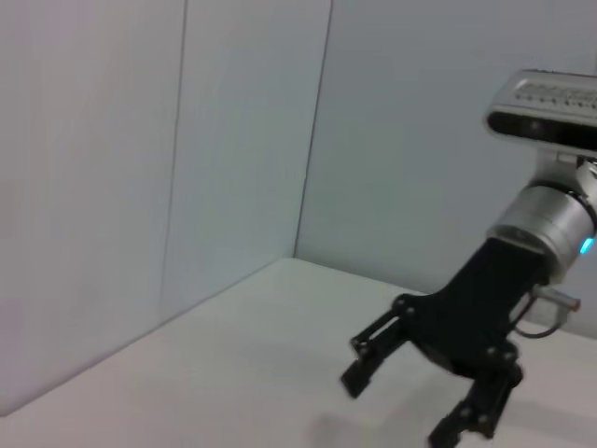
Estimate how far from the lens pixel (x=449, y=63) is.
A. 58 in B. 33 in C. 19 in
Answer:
B
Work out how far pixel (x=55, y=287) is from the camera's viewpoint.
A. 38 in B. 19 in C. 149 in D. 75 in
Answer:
B
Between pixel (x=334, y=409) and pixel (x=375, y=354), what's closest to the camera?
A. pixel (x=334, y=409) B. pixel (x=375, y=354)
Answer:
B
